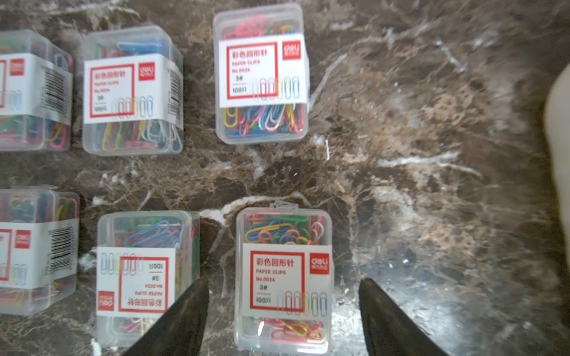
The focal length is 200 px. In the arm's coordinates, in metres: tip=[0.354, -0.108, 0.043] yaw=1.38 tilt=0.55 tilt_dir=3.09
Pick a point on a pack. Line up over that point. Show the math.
Pack: at (284, 278)
Going straight down, the gripper lands at: (284, 282)
Error right in the image ≈ 0.000 m
Error up in the image ≈ 0.002 m
Image right, in the arm's axes = (cos(yaw), sin(yaw)) = (cos(1.38), sin(1.38)) = (0.190, 0.982)
Image up, in the arm's axes = (-sin(yaw), cos(yaw)) = (-0.982, 0.190)
Move = error right × image right + error up × image up = 0.000 × (0.190, 0.982) + 0.002 × (-0.982, 0.190) = (-0.002, 0.000) m
Goal = tip + move = (0.354, -0.108) + (-0.002, 0.000) = (0.352, -0.108) m
Length of the move = √((-0.002)² + 0.000²) = 0.002 m
Lined up before the move (within 0.02 m)? 0.002 < 0.02, so yes
